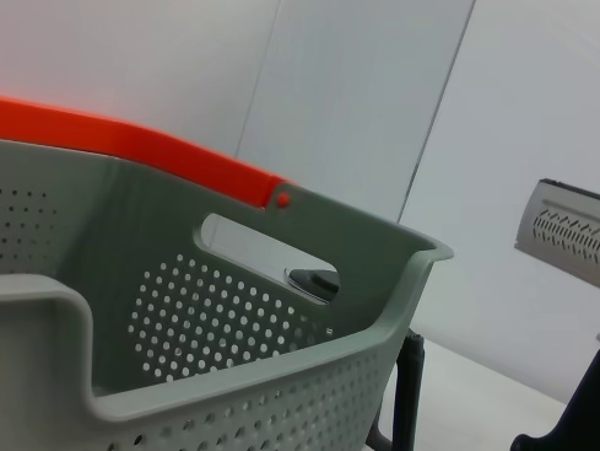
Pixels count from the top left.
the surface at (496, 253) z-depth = 917 mm.
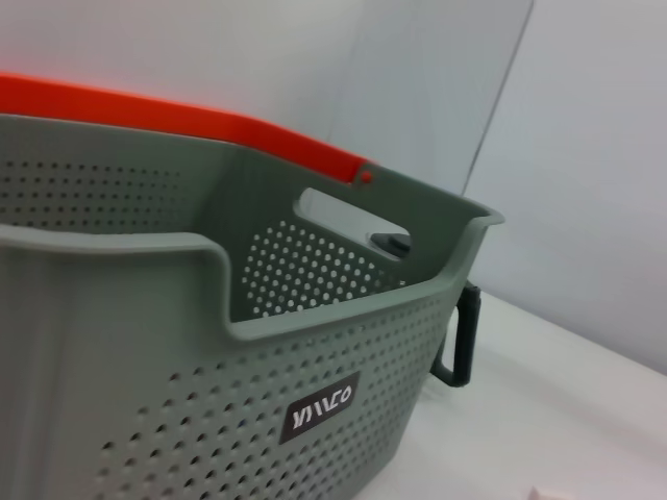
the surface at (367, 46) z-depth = 644 mm.
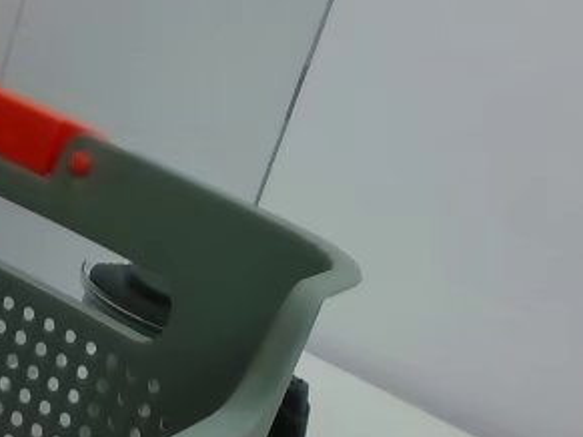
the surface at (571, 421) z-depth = 912 mm.
